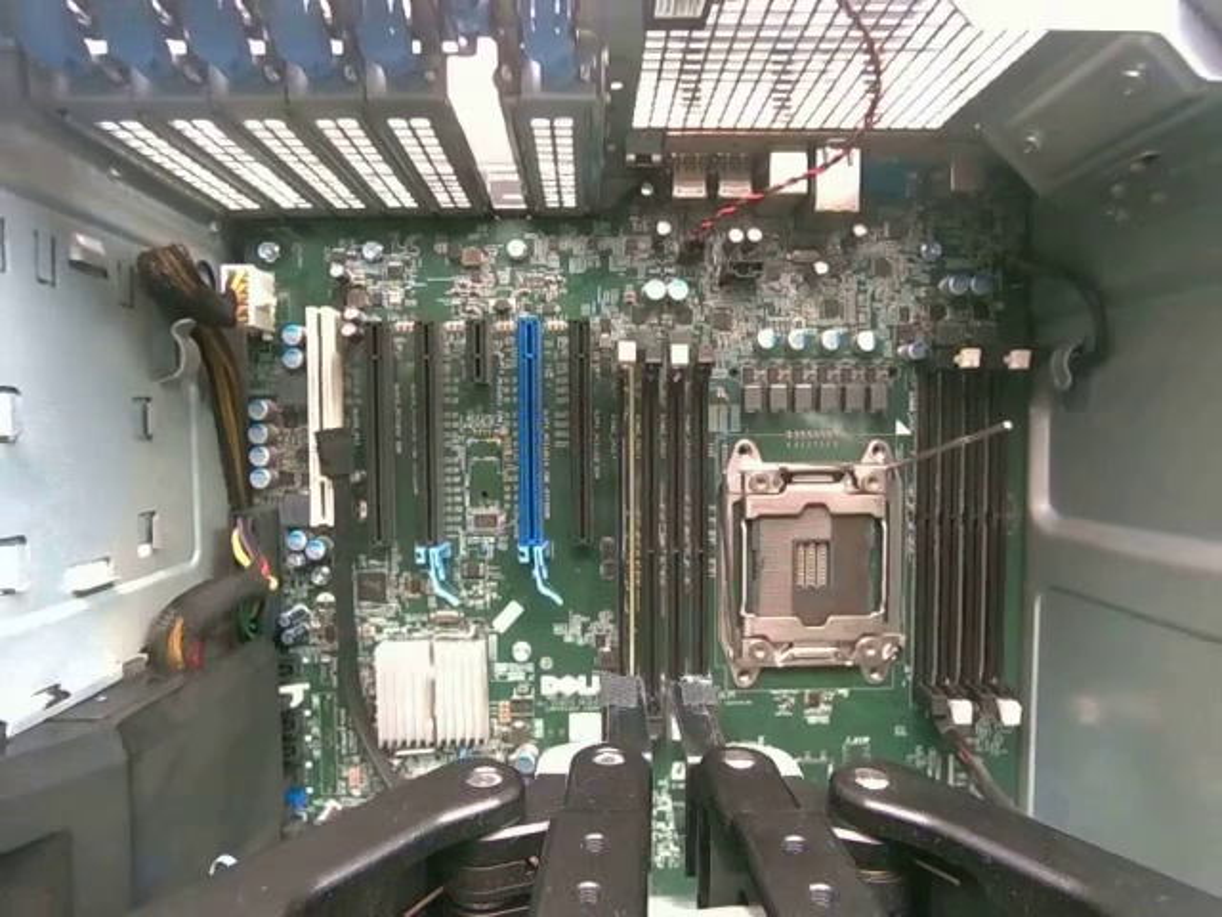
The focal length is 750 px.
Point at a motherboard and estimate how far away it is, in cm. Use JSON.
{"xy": [642, 430], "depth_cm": 31.1}
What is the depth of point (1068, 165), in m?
0.24
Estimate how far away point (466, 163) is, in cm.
24.8
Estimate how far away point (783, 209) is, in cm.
30.2
